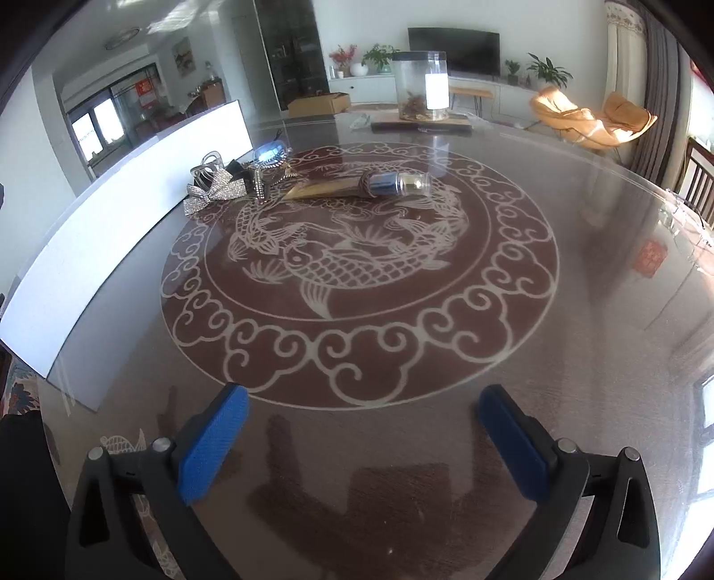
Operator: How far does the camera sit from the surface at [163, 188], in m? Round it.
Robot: 0.28 metres.
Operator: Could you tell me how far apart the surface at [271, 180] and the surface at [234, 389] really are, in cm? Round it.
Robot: 24 centimetres.
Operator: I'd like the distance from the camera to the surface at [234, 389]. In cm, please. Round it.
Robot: 10 centimetres.
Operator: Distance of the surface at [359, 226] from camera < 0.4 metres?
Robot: Yes.
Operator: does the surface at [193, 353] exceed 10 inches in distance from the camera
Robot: No.
